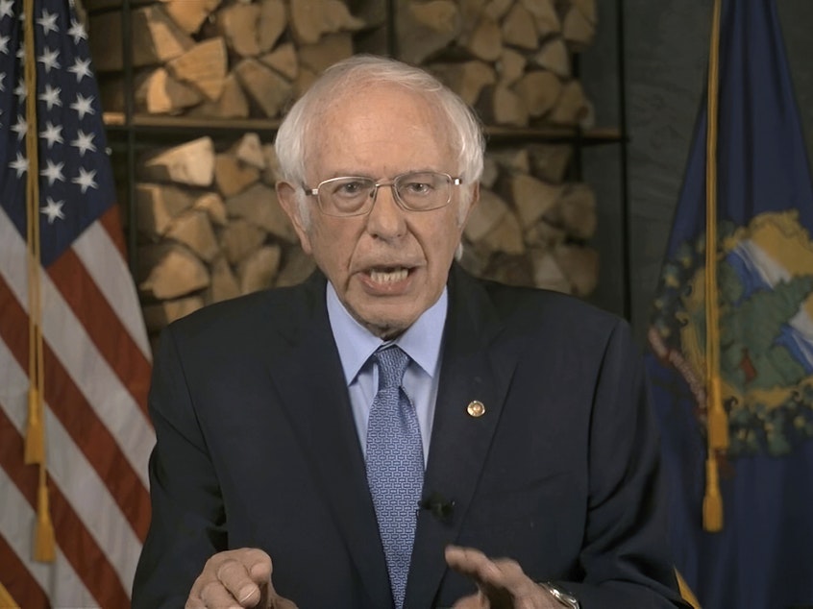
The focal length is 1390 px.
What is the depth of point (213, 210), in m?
3.225
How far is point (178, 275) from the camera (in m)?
3.197
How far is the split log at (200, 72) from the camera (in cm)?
321.9
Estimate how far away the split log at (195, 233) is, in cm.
319.7
